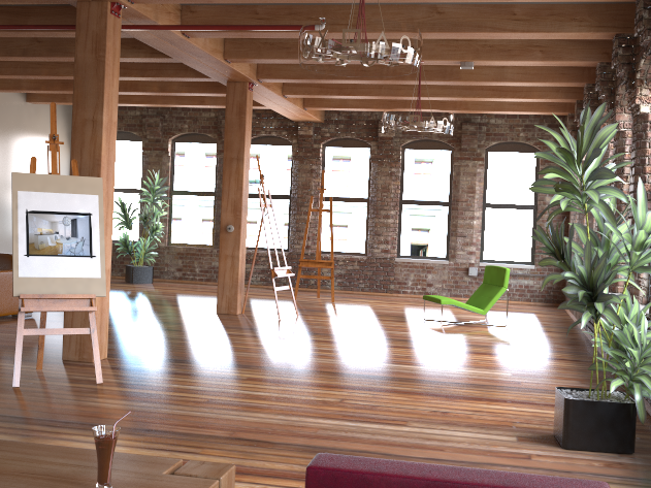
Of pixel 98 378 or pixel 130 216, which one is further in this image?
pixel 130 216

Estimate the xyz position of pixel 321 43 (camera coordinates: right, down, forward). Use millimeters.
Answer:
(-26, -1236, 5636)

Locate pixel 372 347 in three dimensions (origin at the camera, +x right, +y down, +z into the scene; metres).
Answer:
(0.50, 1.08, 9.63)

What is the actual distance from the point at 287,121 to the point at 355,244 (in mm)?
2587

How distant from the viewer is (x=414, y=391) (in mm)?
7203

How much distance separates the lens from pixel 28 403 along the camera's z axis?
603 centimetres

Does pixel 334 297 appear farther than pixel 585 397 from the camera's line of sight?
Yes

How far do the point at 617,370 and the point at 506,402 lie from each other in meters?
1.66

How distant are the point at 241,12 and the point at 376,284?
8393 millimetres

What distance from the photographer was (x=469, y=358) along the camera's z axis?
9.16 m

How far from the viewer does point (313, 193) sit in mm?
16801

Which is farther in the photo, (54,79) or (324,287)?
(324,287)

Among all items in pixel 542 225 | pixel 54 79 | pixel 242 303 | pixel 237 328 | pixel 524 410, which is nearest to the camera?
pixel 524 410

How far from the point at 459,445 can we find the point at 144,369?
308 cm

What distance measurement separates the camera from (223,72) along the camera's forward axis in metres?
11.3

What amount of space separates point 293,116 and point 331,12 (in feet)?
23.0

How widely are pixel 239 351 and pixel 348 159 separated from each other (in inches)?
335

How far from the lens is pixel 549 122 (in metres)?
16.0

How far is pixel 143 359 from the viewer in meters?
8.07

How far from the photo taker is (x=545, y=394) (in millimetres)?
7359

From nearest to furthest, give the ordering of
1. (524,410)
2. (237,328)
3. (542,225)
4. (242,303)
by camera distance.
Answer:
(524,410), (237,328), (242,303), (542,225)

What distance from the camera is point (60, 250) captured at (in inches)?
271

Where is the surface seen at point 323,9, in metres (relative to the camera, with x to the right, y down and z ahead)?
(-0.02, -2.27, 8.82)
